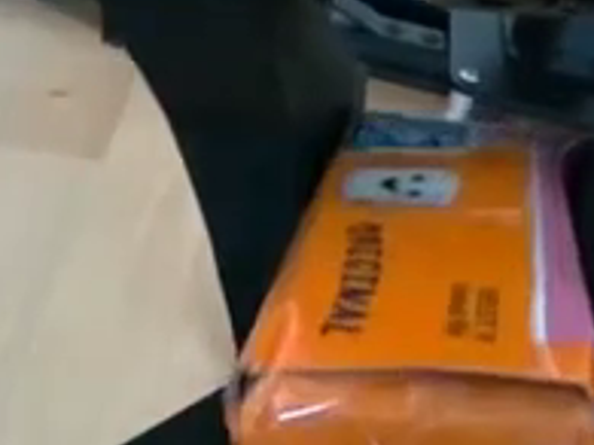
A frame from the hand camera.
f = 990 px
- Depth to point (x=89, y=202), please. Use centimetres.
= 42.0
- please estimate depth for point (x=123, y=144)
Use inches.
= 17.7
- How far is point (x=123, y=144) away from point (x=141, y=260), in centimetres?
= 6.9
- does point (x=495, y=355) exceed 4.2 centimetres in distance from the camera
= yes
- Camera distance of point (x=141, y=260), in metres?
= 0.403
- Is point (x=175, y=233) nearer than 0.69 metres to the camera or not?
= yes
